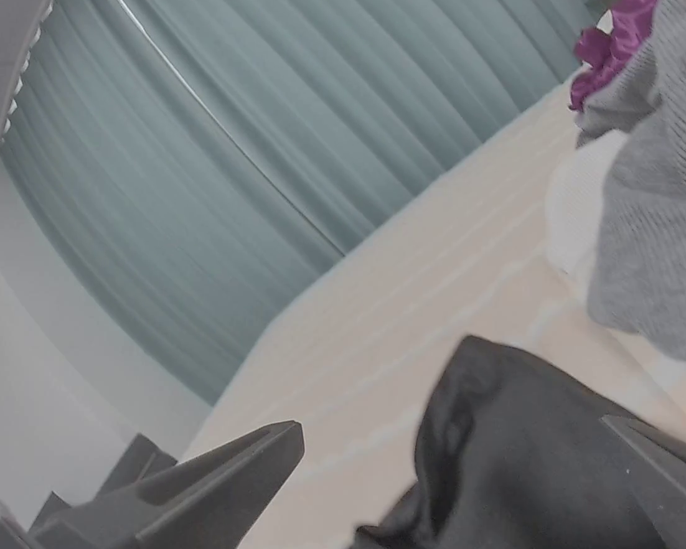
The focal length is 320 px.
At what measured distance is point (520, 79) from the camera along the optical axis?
1010 millimetres

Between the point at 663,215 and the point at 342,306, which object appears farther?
the point at 342,306

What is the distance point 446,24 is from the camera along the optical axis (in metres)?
1.002

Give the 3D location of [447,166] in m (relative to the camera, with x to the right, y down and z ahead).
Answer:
(0.407, -0.442, 1.221)

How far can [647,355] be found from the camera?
0.094 m

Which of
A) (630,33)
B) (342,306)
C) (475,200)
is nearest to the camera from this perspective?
(630,33)

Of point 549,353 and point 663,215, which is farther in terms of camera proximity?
point 549,353

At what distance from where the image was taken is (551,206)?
18.8 cm

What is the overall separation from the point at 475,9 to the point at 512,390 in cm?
140.7

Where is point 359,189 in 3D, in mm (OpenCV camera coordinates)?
(62, -359, 1362)

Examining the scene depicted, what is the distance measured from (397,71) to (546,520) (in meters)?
1.371

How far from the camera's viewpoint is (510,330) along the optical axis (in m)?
0.184

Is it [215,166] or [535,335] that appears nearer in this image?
[535,335]

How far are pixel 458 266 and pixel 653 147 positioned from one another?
0.243 metres

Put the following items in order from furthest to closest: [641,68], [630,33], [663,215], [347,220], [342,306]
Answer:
1. [347,220]
2. [342,306]
3. [630,33]
4. [641,68]
5. [663,215]

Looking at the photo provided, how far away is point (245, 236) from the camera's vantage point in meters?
1.611

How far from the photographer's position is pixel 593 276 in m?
0.127

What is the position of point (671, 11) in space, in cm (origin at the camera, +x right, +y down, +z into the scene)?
(12.7, -11.5, 6.2)

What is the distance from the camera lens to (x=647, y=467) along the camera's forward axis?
0.149 feet

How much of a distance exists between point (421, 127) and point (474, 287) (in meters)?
1.113

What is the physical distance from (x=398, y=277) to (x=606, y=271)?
0.361 m

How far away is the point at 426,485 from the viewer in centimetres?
13.0

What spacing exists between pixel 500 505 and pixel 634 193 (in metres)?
0.144
